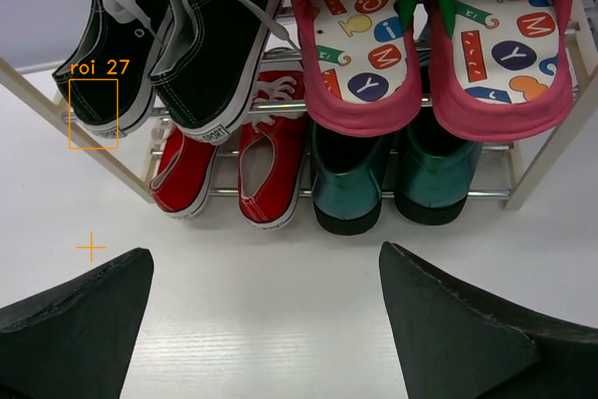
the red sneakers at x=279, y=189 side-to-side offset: 0.3 inches to the right
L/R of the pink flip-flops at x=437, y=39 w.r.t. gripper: right
